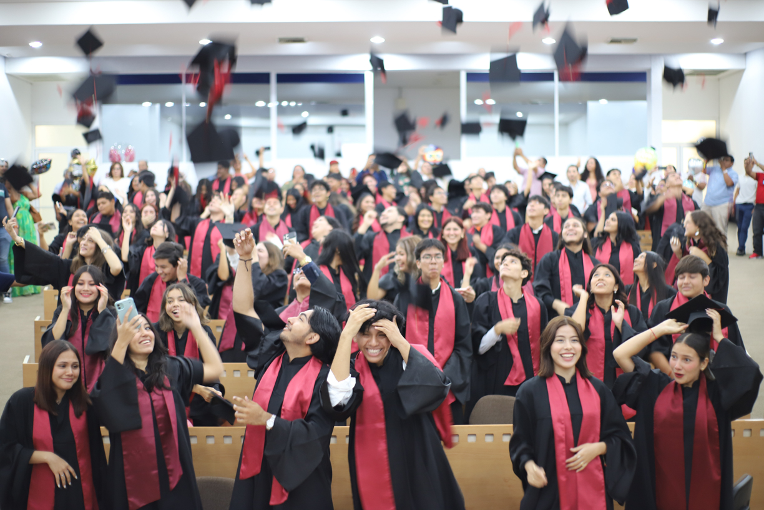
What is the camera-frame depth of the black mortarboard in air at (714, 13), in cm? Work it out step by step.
Edges: (717, 1), (714, 28)
Physical size across the line of sight ≈ 40.0 cm
Size in pixels = √((717 − 714)² + (28 − 1)²) = 27 px
Focal length ≈ 680 px
Depth = focal length × physical size / size in pixels = 680 × 40.0 / 27 = 1007.4 cm
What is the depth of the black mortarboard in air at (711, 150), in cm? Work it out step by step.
Edges: (695, 146), (726, 146)
Physical size across the line of sight ≈ 28.6 cm
Size in pixels = 726 − 695 = 31 px
Depth = focal length × physical size / size in pixels = 680 × 28.6 / 31 = 627.4 cm
